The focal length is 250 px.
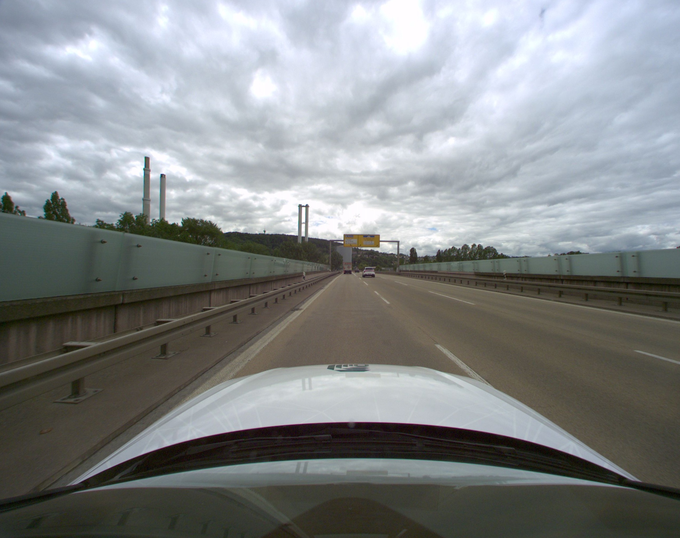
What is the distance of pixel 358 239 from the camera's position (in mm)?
56431

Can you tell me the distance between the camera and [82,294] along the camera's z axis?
12.4 feet

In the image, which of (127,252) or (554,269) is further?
(554,269)

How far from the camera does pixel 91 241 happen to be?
152 inches

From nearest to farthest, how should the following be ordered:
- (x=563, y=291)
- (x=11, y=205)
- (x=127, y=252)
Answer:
(x=127, y=252)
(x=563, y=291)
(x=11, y=205)

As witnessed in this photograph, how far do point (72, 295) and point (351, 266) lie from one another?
72.1 metres

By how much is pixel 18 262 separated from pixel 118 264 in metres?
1.38

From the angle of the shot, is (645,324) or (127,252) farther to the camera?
(645,324)

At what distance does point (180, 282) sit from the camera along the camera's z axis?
6.05 meters

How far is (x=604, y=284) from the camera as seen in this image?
1114 cm

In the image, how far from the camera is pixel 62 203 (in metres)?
39.7

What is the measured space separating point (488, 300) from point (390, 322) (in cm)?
708

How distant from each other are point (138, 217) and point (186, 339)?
4494cm

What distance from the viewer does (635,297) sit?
870cm

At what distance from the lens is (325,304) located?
11.0 metres

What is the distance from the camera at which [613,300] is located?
1054cm

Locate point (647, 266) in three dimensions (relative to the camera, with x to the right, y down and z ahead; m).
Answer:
(11.27, -0.04, 9.47)

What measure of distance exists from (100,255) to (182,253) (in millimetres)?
1927

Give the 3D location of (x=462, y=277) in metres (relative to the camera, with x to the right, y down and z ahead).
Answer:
(10.15, 0.83, 21.94)

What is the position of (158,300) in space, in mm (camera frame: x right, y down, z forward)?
(-3923, 676, 5368)

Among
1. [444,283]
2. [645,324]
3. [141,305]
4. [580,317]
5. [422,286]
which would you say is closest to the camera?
[141,305]

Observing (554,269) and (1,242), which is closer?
(1,242)

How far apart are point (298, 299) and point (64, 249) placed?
8898mm
